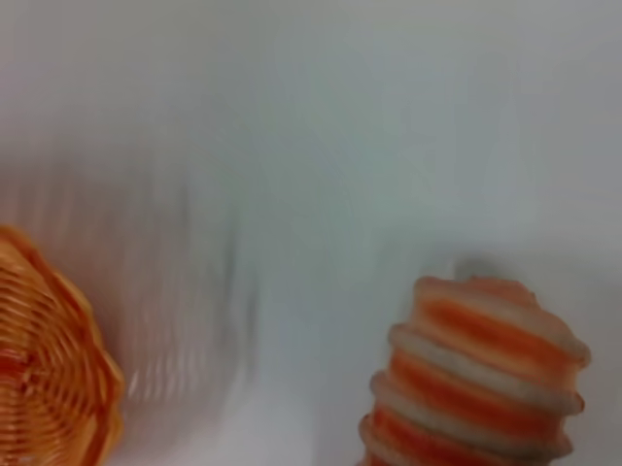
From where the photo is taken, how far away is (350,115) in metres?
0.22

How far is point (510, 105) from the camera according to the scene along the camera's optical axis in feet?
0.67

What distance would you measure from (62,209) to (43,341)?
0.06 metres

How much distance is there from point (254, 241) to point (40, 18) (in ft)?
0.46

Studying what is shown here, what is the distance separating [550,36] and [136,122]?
0.532ft

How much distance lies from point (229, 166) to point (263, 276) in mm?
46

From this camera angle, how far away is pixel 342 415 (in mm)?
217

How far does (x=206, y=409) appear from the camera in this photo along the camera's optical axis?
0.23 m

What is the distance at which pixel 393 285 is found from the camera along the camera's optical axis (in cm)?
21.4

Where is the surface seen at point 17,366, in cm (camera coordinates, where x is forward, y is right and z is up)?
(24.6, -12.5, -5.5)

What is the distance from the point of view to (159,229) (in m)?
0.24

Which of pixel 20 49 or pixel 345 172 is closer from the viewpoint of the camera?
pixel 345 172

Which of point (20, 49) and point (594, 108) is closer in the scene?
point (594, 108)

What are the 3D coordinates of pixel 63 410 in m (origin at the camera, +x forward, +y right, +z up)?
(0.238, -0.102, -0.071)

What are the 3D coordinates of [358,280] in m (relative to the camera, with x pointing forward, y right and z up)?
(0.218, 0.015, -0.017)

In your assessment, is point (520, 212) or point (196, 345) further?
point (196, 345)

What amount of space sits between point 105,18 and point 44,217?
8.9cm

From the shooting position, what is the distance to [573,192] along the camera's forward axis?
0.20m

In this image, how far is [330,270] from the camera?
0.724 feet

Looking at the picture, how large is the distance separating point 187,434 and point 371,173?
4.94 inches

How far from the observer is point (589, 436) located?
19.4 cm
